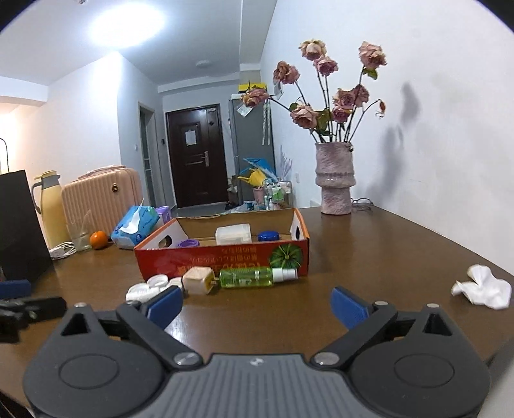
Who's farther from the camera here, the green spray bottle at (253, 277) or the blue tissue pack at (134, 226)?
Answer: The blue tissue pack
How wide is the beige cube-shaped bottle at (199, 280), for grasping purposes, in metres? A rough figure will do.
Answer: Approximately 0.05m
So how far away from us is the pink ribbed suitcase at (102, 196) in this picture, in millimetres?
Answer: Approximately 681mm
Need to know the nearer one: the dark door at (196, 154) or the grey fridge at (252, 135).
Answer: The grey fridge
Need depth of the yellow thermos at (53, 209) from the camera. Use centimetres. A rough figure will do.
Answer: Approximately 67cm
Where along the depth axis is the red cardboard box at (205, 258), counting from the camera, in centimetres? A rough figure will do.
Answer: Approximately 42cm
